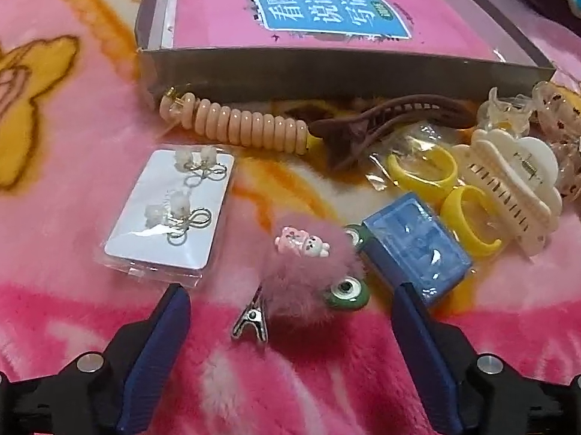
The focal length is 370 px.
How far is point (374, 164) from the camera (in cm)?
18.2
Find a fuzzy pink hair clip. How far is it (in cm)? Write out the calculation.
Pixel: (313, 268)
Edges: (308, 323), (325, 221)
Size in the image = √((325 - 308)² + (323 - 221)²) = 103 px
Physical size ≈ 3.6 cm
Depth = focal length · physical size / size in the image = 370 · 3.6 / 103 = 12.9 cm
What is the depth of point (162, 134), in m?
0.18
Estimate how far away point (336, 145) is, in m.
0.18
